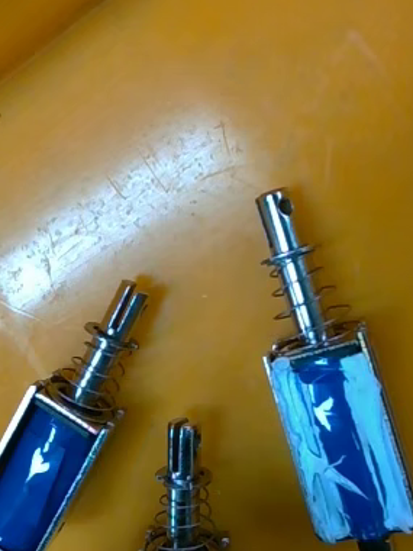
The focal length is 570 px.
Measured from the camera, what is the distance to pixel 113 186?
0.097 meters

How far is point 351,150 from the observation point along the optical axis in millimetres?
89

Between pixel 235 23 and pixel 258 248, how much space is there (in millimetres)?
35

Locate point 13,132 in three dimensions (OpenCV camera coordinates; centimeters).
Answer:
(-3.4, -2.5, 10.0)

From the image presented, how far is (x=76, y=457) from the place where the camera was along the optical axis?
0.301 feet

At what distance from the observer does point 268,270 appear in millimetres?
93

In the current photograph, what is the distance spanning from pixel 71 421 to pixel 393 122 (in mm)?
68

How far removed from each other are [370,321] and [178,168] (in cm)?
3.9

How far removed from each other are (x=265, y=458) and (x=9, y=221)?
0.062 m

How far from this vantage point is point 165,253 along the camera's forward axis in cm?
9.7

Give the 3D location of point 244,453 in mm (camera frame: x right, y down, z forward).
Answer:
(7, 31, 98)

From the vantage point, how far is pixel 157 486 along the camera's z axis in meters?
0.102

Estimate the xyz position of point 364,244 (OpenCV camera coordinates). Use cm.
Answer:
(2.5, -0.5, 9.0)

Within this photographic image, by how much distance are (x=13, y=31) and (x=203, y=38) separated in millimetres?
29

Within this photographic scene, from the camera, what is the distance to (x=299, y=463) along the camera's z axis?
84mm

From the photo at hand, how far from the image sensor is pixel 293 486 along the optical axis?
97 millimetres

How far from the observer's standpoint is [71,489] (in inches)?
3.64

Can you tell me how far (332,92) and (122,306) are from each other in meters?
0.047
